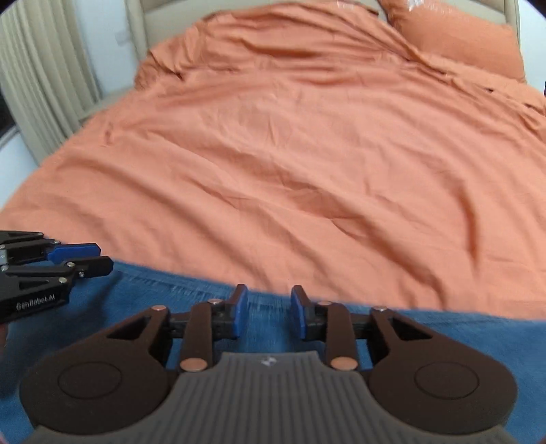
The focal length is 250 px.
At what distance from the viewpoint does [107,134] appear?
0.472 meters

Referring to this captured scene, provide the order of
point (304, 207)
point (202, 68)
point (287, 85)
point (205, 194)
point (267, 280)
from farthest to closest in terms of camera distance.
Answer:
point (202, 68) → point (287, 85) → point (205, 194) → point (304, 207) → point (267, 280)

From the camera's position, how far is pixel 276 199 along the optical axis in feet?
0.801

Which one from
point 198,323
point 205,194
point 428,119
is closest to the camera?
point 198,323

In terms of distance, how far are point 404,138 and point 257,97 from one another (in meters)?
0.273

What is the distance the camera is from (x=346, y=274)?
187mm

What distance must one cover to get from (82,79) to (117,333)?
68.85 inches

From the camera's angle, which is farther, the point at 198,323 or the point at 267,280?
the point at 267,280

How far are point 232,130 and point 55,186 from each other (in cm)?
36.1

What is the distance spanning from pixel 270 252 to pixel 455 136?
1.047 feet

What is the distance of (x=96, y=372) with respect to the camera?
1.76 inches

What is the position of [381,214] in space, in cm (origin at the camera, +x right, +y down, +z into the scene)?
(9.8, -1.4, 21.6)

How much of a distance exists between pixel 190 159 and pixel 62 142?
1264 mm

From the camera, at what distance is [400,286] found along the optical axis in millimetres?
169

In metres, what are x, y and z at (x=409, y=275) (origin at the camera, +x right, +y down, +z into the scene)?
(0.105, 0.035, 0.173)

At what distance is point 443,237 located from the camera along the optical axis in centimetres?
18.9

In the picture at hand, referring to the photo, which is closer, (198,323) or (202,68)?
(198,323)

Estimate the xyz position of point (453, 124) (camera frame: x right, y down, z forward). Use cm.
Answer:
(28.6, -16.6, 30.4)

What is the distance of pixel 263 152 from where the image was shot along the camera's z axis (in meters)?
0.305

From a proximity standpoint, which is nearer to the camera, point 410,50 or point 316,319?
point 316,319

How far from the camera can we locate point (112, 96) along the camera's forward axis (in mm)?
1168

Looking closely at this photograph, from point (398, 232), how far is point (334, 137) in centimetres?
16.5

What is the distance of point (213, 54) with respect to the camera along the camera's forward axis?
0.595m
